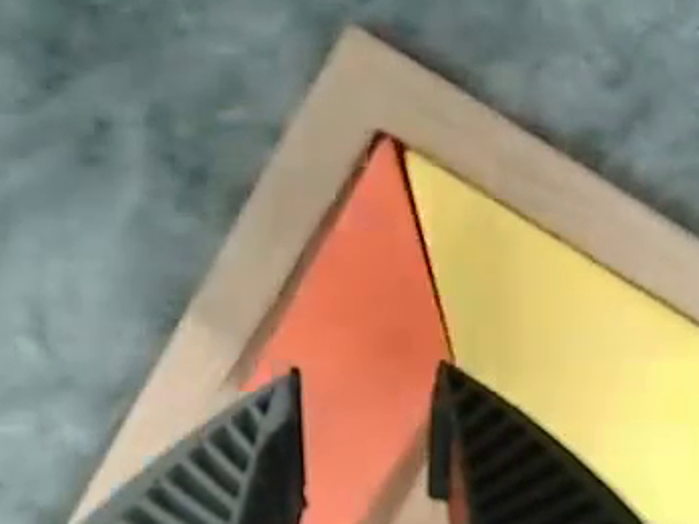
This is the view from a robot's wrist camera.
- Quick one: depth of the orange triangle seen at (350, 336), in millimeters?
- 129 mm
- Looking at this photo, what's the depth of the large yellow triangle seen at (623, 376), in millimeters?
- 126 mm
- is the camera less than 300 mm away from the square wooden tray seen at (260, 245)
Answer yes or no.
- Yes
- the spot at pixel (533, 484) or the spot at pixel (254, 83) nearer to camera
- The spot at pixel (533, 484)
